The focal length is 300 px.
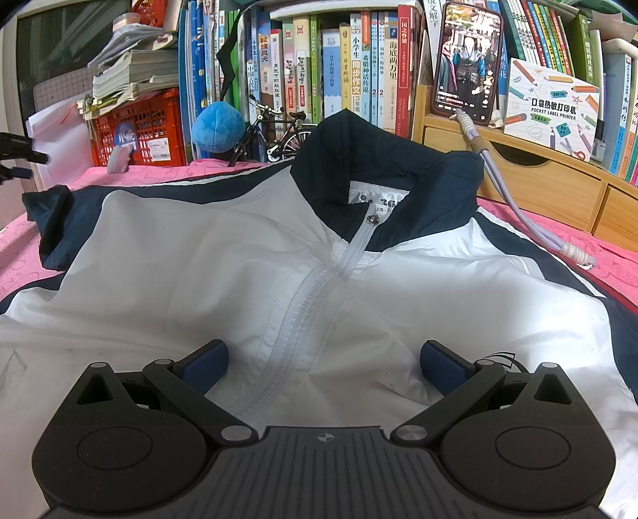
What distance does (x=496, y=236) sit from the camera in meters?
0.198

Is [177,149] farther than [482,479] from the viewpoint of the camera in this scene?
Yes

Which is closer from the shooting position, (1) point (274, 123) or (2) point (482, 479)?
(2) point (482, 479)

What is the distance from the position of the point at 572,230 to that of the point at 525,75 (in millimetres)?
184

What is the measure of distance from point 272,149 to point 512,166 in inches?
11.99

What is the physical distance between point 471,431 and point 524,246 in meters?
0.191

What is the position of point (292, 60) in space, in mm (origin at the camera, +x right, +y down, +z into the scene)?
(-46, -299, 336)

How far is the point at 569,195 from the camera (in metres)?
0.248

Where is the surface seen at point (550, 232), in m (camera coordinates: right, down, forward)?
(0.222, -0.043, 0.230)

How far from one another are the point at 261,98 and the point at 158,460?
45.3 cm

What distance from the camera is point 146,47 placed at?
1.033ft

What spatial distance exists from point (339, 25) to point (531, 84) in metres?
0.250

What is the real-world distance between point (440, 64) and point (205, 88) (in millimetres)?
335

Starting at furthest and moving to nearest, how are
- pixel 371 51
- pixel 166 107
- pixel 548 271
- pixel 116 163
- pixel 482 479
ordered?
pixel 116 163
pixel 166 107
pixel 371 51
pixel 548 271
pixel 482 479

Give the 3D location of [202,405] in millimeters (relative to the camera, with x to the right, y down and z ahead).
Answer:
(-31, 32, 65)

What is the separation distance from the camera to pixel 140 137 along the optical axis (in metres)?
0.445

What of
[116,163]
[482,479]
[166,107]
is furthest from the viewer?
[116,163]

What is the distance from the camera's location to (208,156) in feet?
1.421

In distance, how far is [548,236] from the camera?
9.02 inches

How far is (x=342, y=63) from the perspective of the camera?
325 millimetres

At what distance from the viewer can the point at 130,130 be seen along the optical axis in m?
0.445

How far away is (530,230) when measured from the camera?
238mm
